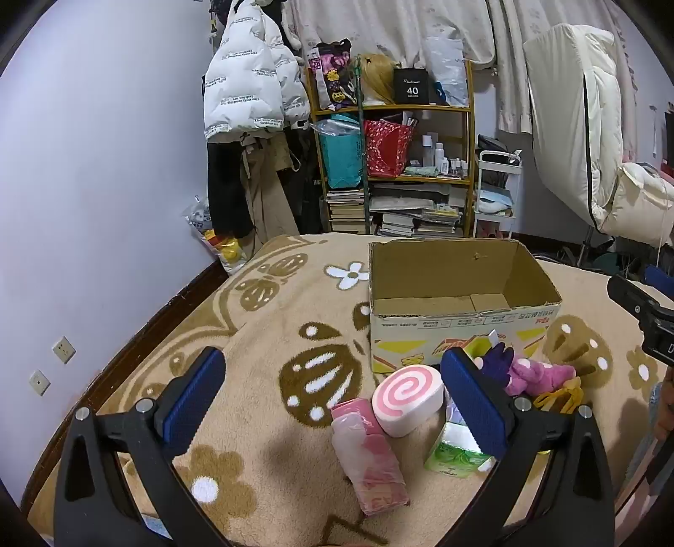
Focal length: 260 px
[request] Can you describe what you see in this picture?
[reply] Two gripper arms reach over a bed with a tan patterned blanket, where an open cardboard box sits beside a pink packet, a pink-and-white swirl cushion, a green and white pack and some plush items, with a cluttered shelf and hanging clothes behind.
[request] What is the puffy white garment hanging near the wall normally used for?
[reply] Keeping a person warm
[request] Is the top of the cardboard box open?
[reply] Yes, the top of the box is open.
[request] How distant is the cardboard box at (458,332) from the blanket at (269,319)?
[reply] About 27.9 centimetres
